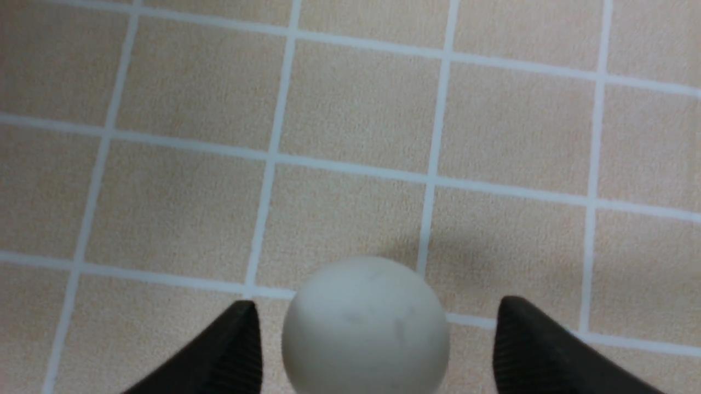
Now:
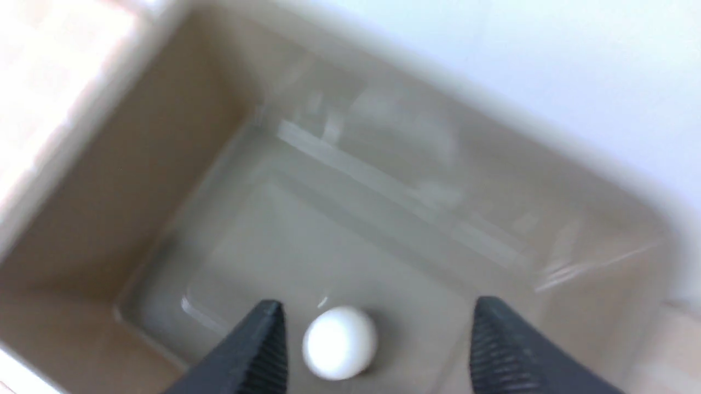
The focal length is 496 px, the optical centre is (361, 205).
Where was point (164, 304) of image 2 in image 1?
out of view
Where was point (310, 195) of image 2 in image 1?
out of view
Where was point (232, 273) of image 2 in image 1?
out of view
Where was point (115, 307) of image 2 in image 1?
out of view
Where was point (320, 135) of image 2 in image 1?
out of view
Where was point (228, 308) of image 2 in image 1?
out of view
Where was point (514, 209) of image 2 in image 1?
out of view
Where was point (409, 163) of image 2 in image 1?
out of view
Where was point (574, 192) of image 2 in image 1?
out of view
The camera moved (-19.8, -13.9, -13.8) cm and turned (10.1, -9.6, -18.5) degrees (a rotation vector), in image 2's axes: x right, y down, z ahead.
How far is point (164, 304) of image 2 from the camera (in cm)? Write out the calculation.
Match in image 1: out of view, so can't triangulate
Estimated depth: about 33.3 cm
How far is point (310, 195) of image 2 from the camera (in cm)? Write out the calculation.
Match in image 1: out of view, so can't triangulate
Estimated depth: about 35.0 cm
